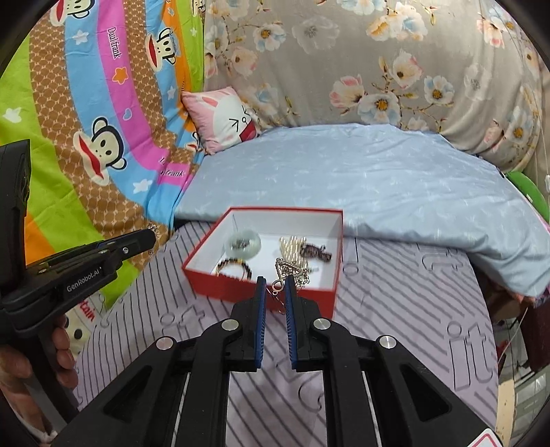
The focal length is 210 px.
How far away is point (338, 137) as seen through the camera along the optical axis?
0.887m

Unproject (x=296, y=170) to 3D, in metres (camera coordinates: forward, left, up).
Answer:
(0.614, -0.061, 0.182)

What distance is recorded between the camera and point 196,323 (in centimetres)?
28.8

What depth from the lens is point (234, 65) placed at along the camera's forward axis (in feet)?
2.862

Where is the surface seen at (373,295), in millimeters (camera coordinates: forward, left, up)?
(284, -145, -95)

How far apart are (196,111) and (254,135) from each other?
1.221 feet

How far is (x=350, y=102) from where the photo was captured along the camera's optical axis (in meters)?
0.870

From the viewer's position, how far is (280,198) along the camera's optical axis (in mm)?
490

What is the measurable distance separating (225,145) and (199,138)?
0.136 metres

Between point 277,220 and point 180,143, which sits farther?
point 180,143

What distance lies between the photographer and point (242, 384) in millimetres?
209

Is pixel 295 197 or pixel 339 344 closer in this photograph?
pixel 339 344

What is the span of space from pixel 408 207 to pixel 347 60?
795mm

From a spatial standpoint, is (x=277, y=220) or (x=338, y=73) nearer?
(x=277, y=220)

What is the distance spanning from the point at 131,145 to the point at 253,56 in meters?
0.757

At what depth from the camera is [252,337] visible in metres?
0.073

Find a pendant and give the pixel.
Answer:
(287, 268)

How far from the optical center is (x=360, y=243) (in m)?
0.378
